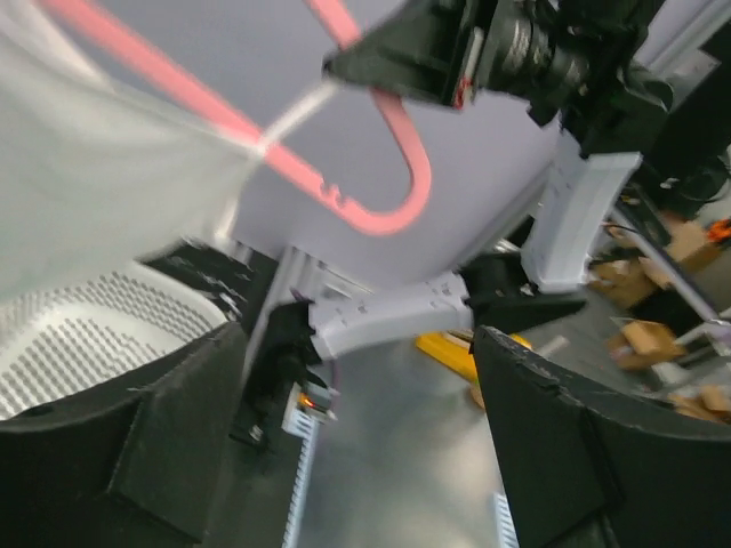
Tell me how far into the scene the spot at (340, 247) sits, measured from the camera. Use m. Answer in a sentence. The camera sees the spot at (340, 247) at a depth of 0.871 m.
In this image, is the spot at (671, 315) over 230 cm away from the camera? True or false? True.
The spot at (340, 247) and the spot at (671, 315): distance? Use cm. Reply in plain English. Straight-line distance, the spot at (340, 247) to the spot at (671, 315): 390.0 cm.
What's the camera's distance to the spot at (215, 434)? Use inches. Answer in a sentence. From where the picture was taken, the spot at (215, 434) is about 4.6 in away.
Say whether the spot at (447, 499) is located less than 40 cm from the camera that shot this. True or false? False.
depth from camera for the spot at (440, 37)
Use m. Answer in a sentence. From where the picture was taken, the spot at (440, 37) is about 0.294 m away.
